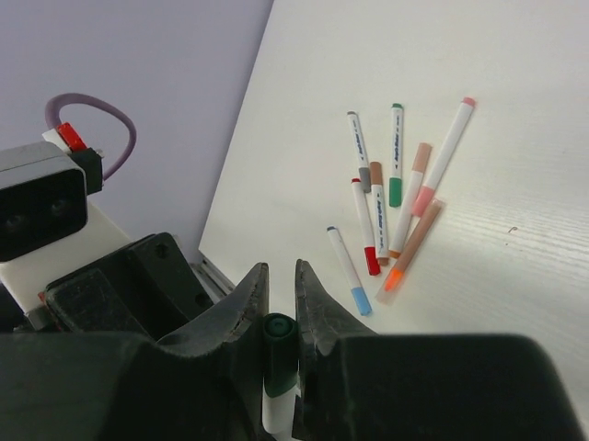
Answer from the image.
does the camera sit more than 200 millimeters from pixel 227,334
No
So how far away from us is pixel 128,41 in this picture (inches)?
26.6
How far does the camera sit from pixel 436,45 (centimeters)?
39.3
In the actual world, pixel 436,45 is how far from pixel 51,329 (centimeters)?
42.6
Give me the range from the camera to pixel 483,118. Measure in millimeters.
331
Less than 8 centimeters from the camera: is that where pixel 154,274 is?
No
